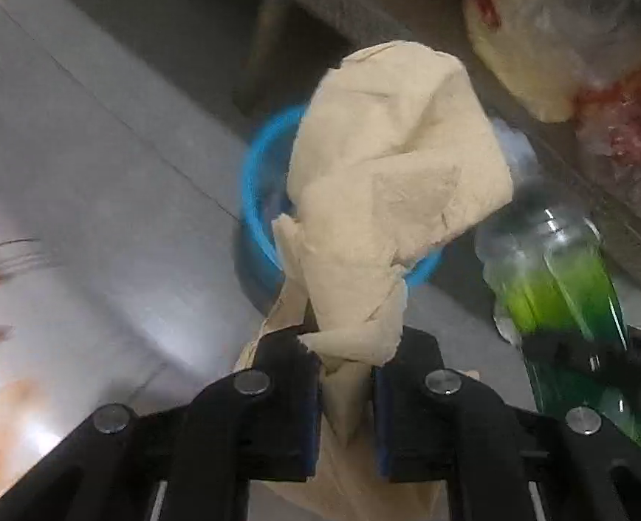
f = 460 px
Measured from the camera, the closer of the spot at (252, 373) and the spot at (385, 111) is the spot at (252, 373).
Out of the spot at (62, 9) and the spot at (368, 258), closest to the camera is the spot at (368, 258).
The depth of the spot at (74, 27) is 69cm.
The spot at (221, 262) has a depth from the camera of 67cm.
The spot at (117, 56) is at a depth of 70cm.
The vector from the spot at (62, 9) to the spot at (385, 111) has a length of 90cm.
